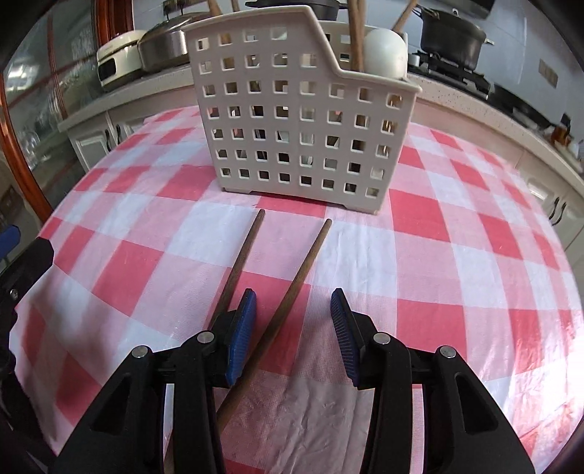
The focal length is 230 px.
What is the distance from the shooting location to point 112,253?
0.151 metres

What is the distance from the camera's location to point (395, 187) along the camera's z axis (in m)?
0.203

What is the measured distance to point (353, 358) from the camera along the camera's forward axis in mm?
74

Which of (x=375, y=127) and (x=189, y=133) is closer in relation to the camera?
(x=375, y=127)

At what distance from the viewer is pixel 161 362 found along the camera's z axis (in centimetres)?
6.6

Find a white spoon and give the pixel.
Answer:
[384, 51]

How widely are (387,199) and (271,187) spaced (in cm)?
10.4

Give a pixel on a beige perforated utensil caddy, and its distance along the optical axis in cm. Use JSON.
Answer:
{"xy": [302, 120], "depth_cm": 12.7}

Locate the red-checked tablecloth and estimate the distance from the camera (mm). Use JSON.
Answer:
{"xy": [456, 255], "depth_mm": 150}

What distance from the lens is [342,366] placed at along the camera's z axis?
0.345 feet

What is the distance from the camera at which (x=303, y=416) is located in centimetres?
8.8

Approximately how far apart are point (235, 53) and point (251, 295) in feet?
0.471

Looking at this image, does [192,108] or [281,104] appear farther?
[192,108]

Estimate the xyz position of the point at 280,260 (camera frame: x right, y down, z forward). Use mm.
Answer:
(-9, 12, 149)

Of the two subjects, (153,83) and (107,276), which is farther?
(153,83)

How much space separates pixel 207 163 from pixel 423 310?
249 mm

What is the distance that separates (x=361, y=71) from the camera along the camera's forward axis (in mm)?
117

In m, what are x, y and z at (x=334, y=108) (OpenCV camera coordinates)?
(0.024, -0.079, 0.116)

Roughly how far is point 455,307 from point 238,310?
0.463 feet

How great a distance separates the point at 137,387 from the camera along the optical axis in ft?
0.155
